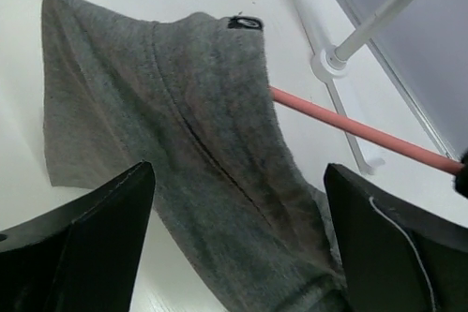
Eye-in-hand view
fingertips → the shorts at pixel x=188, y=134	3 centimeters.
